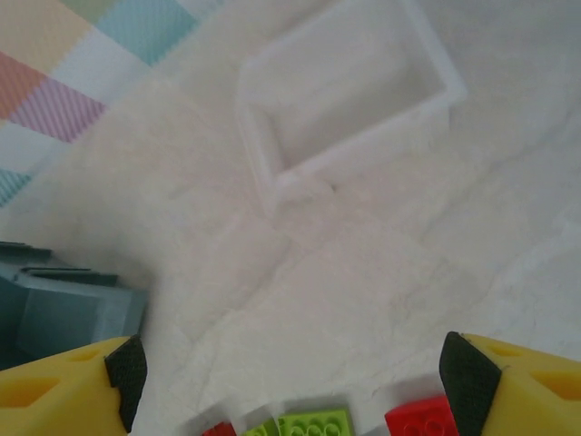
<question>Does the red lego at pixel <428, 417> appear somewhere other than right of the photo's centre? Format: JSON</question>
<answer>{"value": "no"}</answer>
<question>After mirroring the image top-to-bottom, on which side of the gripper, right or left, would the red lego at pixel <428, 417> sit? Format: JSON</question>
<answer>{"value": "right"}</answer>
